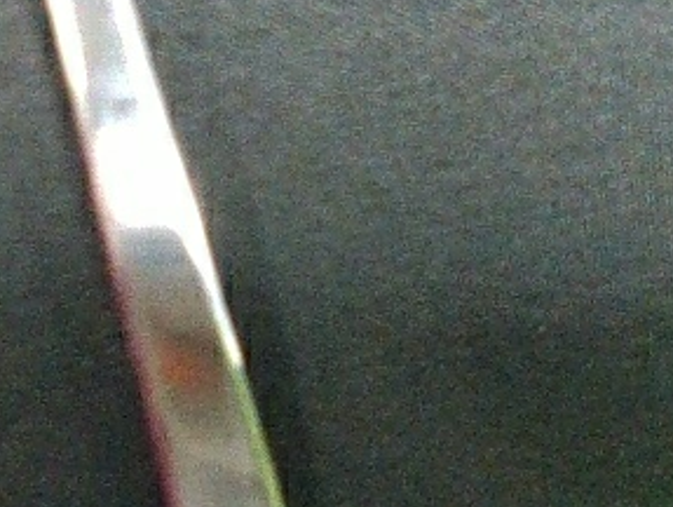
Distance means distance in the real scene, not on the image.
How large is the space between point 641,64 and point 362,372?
39 mm

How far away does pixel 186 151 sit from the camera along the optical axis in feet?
0.447

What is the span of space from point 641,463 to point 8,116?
6.9cm

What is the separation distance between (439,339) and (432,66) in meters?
0.026

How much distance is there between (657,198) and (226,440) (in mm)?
47

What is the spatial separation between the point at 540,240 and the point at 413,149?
0.049 feet

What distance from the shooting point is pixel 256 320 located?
137 millimetres

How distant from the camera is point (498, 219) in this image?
0.452 feet

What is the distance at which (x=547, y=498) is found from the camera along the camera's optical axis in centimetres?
13.8

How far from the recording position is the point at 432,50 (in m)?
0.137

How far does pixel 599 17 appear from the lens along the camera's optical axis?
0.138 metres

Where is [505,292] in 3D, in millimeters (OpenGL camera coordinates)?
(16, -4, -138)

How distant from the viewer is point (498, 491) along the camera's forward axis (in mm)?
138

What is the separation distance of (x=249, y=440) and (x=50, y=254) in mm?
26

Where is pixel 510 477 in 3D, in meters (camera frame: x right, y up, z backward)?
(0.017, -0.022, -0.138)

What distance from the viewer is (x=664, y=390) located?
0.454 feet

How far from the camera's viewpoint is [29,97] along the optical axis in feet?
0.446

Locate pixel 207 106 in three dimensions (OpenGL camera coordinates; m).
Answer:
(-0.012, 0.014, -0.136)
